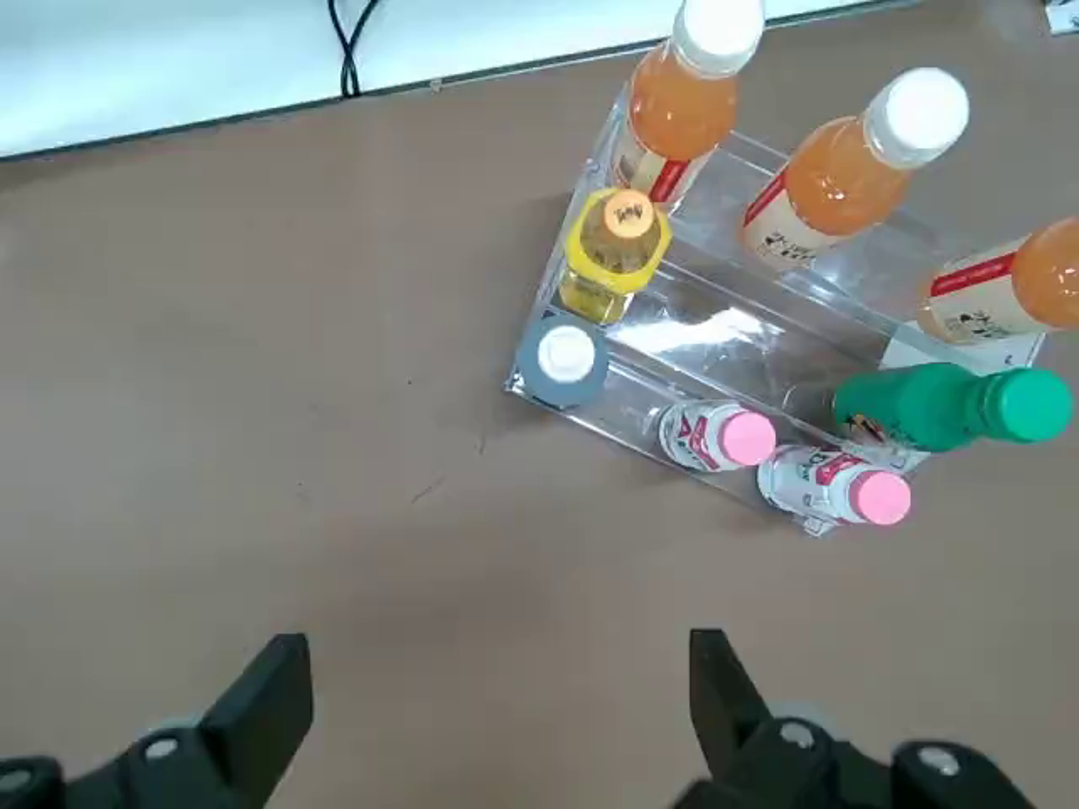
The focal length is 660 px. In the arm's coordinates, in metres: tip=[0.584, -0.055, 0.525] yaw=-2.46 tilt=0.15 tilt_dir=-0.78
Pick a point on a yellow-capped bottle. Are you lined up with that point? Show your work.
Yellow-capped bottle: pixel (612, 251)
Spot straight below the gripper: (543, 476)
Error right in the picture ≈ 0.047 m
Error up in the picture ≈ 0.154 m
Picture right, in the arm's axes = (cos(yaw), sin(yaw)) = (cos(-2.46), sin(-2.46)) = (-0.777, -0.630)
Picture up, in the arm's axes = (-sin(yaw), cos(yaw)) = (0.630, -0.777)
Move = error right × picture right + error up × picture up = 0.047 × (-0.777, -0.630) + 0.154 × (0.630, -0.777) = (0.061, -0.149) m
Goal = tip + move = (0.584, -0.055) + (0.061, -0.149) = (0.645, -0.204) m
Length of the move = √(0.061² + (-0.149)²) = 0.161 m
Lined up (within 0.02 m)? 0.161 ≥ 0.02, so no
